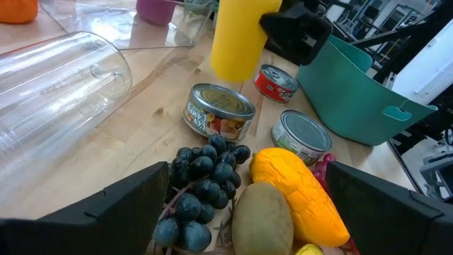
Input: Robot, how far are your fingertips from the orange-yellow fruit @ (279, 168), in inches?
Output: 5 inches away.
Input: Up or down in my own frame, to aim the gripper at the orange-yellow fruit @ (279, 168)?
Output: Go down.
